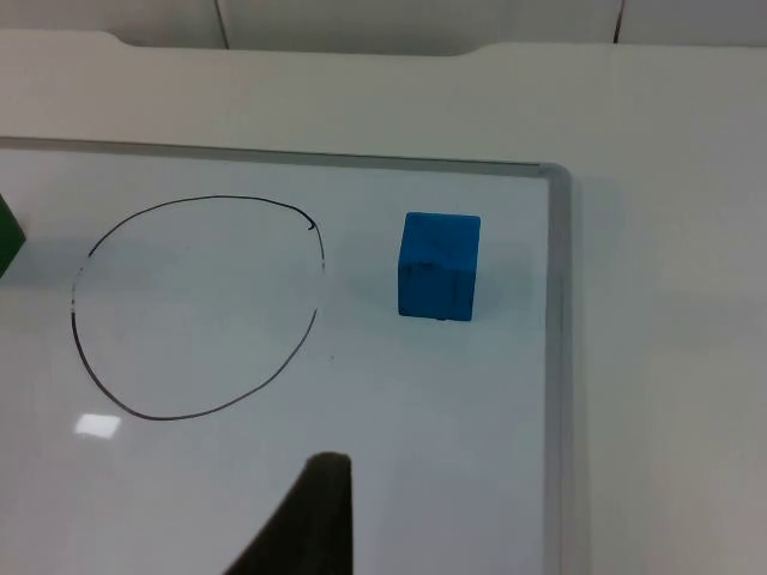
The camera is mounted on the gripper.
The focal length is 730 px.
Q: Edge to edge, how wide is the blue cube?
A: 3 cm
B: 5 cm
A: B
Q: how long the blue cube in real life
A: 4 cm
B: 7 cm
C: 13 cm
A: B
